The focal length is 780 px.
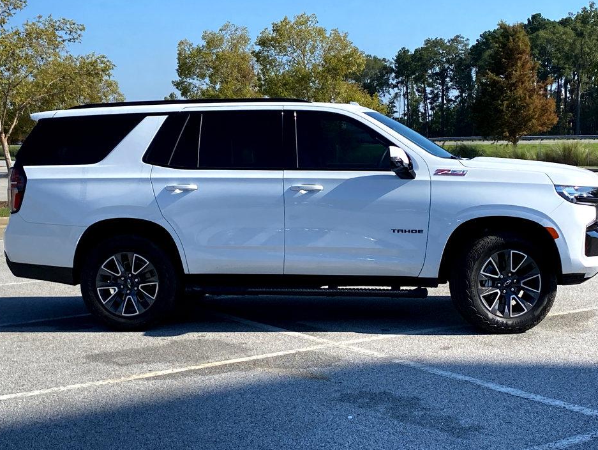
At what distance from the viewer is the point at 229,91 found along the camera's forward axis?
41172 millimetres

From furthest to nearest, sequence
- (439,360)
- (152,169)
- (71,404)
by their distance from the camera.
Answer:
(152,169), (439,360), (71,404)

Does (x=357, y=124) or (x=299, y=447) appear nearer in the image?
(x=299, y=447)

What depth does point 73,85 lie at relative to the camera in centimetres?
2112

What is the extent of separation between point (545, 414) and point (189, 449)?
7.11 ft

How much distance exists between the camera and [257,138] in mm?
7131

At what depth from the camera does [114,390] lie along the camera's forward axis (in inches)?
213

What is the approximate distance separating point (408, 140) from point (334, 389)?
8.45ft

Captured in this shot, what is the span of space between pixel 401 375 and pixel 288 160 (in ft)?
7.57

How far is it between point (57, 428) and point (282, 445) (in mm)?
1386

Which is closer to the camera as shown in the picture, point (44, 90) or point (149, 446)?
point (149, 446)

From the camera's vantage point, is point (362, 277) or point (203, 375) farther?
point (362, 277)

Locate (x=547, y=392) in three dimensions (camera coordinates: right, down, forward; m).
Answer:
(1.65, 1.11, 5.18)

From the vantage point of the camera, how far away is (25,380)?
18.7 feet

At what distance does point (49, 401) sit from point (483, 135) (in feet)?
218

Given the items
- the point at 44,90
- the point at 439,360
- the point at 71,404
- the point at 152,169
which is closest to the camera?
the point at 71,404

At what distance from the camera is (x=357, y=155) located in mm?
6915

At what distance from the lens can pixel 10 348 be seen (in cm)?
671

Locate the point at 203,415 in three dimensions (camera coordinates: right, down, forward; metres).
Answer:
(-0.59, 1.18, 4.86)

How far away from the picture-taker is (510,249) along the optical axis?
677cm

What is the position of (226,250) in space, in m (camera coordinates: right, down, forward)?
(-0.65, 0.23, 7.01)

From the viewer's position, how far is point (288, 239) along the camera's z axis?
6.91 meters

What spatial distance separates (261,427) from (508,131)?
64009 millimetres
